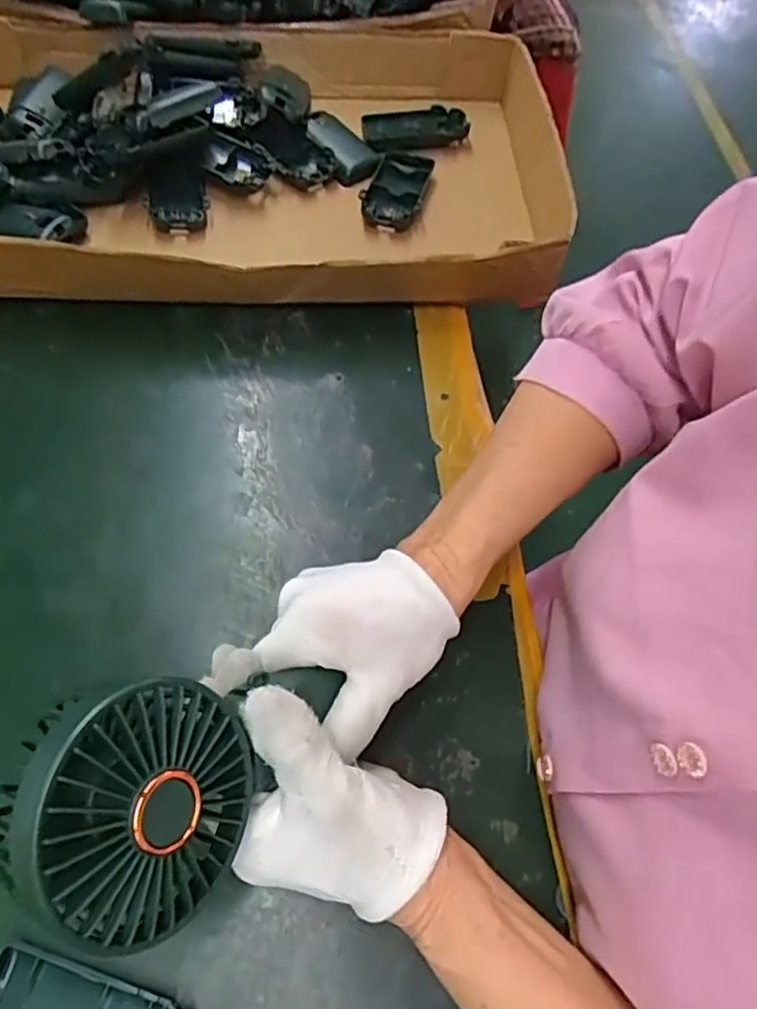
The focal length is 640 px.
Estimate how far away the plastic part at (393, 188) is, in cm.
54.9
